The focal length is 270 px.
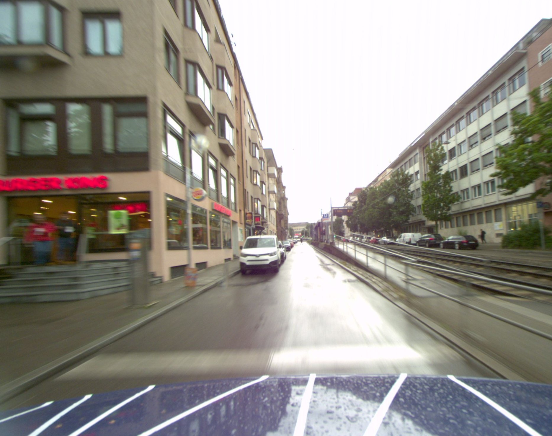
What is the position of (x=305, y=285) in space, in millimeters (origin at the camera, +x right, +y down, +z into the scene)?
(1076, 2362, 9136)

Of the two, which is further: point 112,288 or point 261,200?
point 261,200

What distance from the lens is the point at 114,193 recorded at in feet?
35.2

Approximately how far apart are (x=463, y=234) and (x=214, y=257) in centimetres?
2714

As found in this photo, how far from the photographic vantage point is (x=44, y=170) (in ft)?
36.7

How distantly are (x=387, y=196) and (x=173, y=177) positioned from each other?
41.4 metres

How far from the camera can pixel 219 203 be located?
711 inches

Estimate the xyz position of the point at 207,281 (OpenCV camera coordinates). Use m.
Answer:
(-2.57, 2.52, 10.82)

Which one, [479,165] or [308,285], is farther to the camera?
[479,165]

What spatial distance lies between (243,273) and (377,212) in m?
40.5

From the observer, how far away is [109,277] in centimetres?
927

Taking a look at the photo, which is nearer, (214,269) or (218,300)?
(218,300)

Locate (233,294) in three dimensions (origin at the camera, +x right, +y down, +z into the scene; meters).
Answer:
(-1.23, 2.40, 8.45)

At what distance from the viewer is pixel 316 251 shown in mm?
29549

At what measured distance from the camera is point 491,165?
2743cm

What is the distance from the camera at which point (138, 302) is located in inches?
250

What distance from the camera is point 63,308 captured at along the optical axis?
7560 millimetres

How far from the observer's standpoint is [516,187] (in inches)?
669

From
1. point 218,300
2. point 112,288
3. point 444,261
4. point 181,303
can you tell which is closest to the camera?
point 181,303

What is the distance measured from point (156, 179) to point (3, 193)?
5.12 metres

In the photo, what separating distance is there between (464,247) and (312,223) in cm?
3867

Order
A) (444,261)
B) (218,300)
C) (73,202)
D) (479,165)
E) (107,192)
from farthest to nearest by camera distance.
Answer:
(479,165) > (444,261) > (73,202) > (107,192) > (218,300)

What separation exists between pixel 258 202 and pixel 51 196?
21556mm
